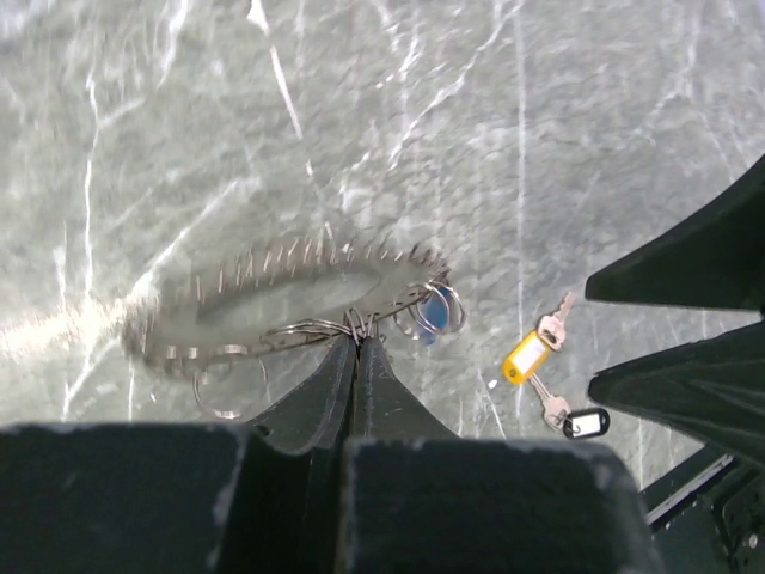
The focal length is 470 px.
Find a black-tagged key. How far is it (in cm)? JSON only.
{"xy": [588, 423], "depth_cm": 36.2}
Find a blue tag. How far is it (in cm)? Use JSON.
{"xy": [434, 311], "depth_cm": 32.4}
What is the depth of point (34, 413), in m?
0.23
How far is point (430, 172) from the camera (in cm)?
33.7
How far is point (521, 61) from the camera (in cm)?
38.5
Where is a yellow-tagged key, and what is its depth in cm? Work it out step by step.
Location: (532, 352)
Edge pixels: (514, 348), (536, 369)
Size in the image = sqrt((536 - 514)**2 + (369 - 348)**2) = 30 px
Physical size ~ 2.3 cm
Distance from the camera = focal length * physical size / size in the image = 470 * 2.3 / 30 = 36.0 cm
